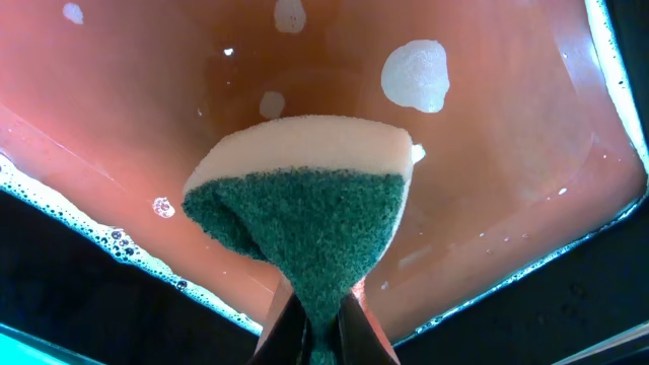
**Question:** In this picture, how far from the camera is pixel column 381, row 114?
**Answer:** 4.2 inches

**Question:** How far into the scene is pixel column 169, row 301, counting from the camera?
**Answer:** 5.0 inches

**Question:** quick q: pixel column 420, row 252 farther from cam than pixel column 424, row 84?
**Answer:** yes

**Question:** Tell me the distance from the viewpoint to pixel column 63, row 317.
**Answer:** 3.9 inches

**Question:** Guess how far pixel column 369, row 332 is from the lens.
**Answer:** 2.5 inches

